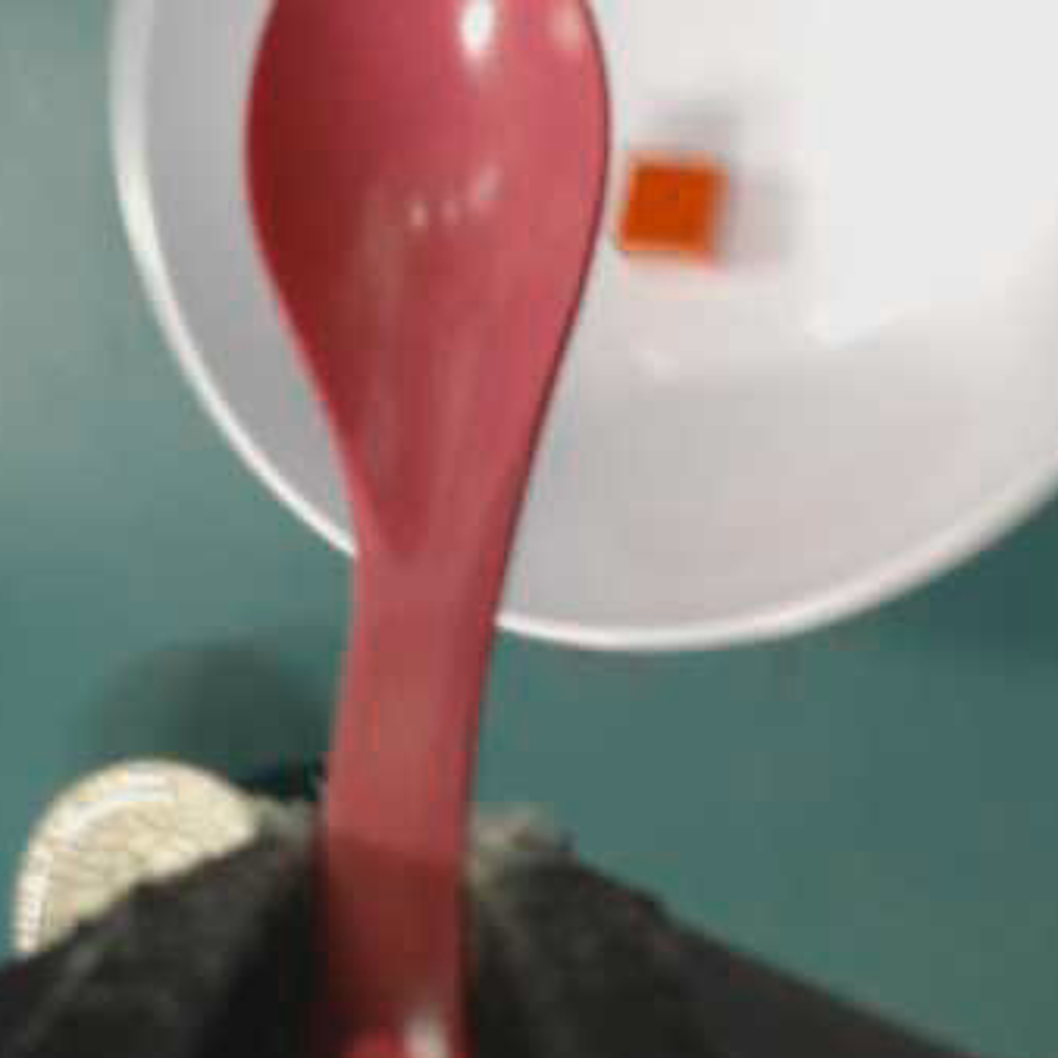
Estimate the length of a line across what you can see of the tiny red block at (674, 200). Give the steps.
True span ≈ 1.5 cm
Opposite edges: (668, 257), (679, 155)
Span in pixels = √((679 - 668)² + (257 - 155)²) = 103 px
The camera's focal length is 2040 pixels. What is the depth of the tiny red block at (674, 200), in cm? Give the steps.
Distance = focal length × true span / span in pixels = 2040 × 1.5 / 103 = 29.7 cm
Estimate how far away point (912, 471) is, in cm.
27.0
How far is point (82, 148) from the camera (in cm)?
36.6
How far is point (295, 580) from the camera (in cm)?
36.2
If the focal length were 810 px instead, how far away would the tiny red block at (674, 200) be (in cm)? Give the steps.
Distance = focal length × true span / span in pixels = 810 × 1.5 / 103 = 11.8 cm
